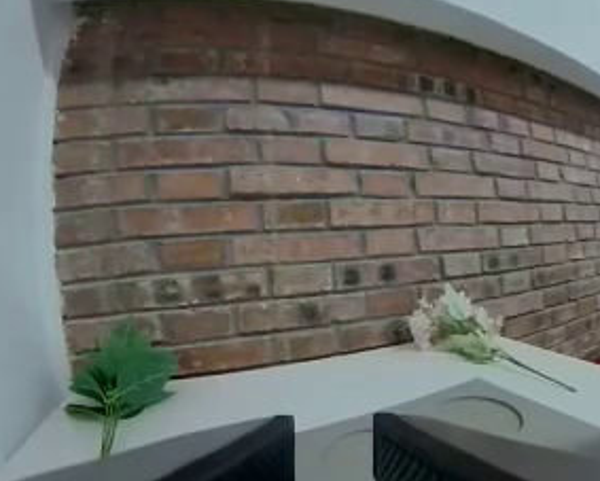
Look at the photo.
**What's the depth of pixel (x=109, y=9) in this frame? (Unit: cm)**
Roughly 49.2 centimeters

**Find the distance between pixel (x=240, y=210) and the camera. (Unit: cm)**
Roughly 54.0 centimeters

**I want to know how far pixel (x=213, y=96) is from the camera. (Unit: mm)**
Roughly 537 millimeters

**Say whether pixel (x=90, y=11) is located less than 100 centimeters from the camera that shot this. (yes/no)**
Yes

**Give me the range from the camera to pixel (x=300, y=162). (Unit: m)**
Roughly 0.571 meters

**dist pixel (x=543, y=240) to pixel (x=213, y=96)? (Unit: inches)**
Roughly 34.0 inches

